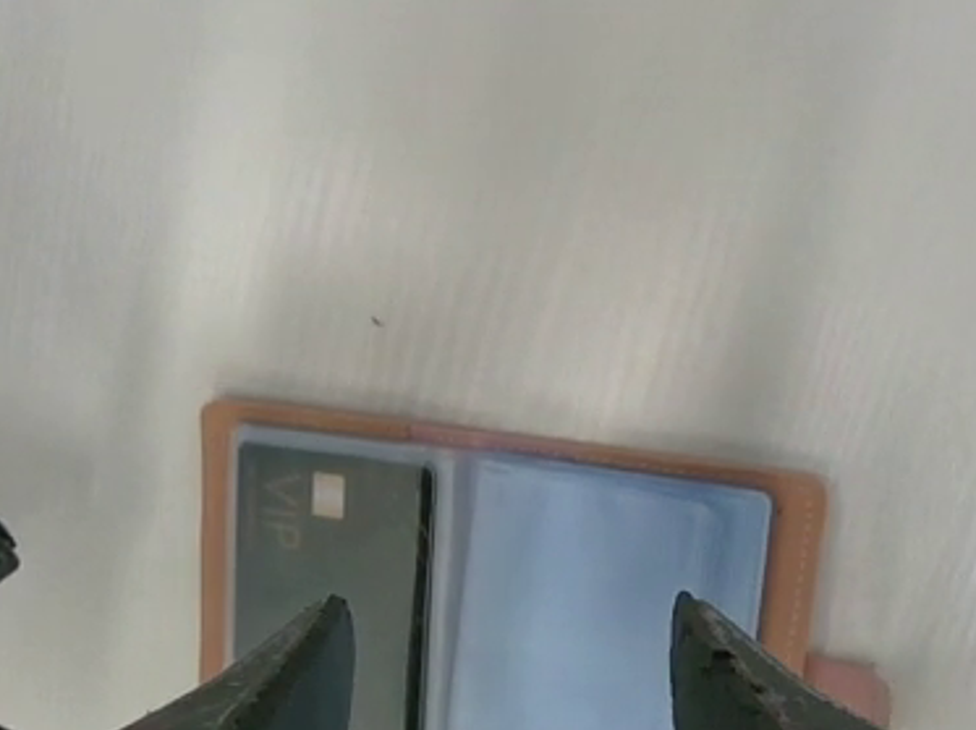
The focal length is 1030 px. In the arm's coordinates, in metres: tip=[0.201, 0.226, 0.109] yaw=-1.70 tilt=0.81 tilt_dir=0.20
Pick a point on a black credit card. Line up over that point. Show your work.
Black credit card: at (331, 524)
Going straight down, the gripper lands at: (641, 530)
Gap right in the image ≈ -0.079 m
Gap up in the image ≈ -0.003 m
Image right, in the arm's axes = (cos(yaw), sin(yaw)) = (cos(-1.70), sin(-1.70)) = (-0.129, -0.992)
Image up, in the arm's axes = (-sin(yaw), cos(yaw)) = (0.992, -0.129)
Move = gap right × image right + gap up × image up = -0.079 × (-0.129, -0.992) + (-0.003) × (0.992, -0.129) = (0.007, 0.079) m
Target = tip + move = (0.201, 0.226) + (0.007, 0.079) = (0.208, 0.305) m
Length of the move = √(0.007² + 0.079²) = 0.079 m
Lined up before the move (within 0.02 m)? 0.079 ≥ 0.02, so no
